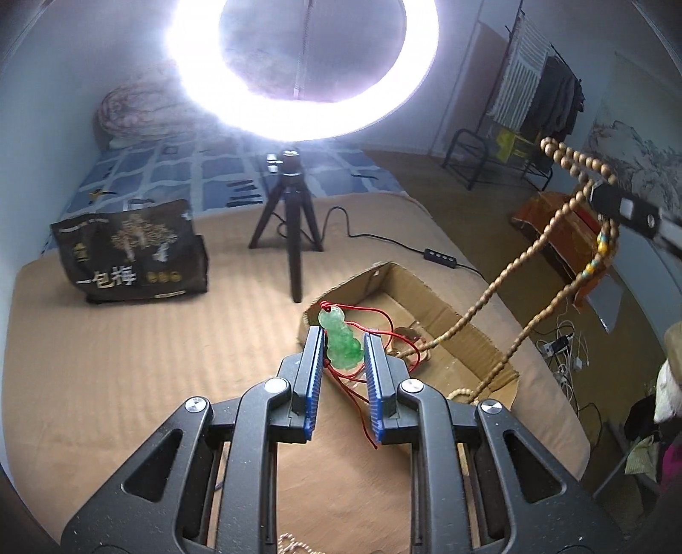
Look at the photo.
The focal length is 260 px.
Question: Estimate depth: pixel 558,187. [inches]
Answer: 82.4in

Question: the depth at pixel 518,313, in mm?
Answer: 910mm

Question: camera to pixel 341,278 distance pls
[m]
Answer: 0.415m

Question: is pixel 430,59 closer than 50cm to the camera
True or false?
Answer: true

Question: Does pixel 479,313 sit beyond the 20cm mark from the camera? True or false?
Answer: true

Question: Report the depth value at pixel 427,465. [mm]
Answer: 46mm

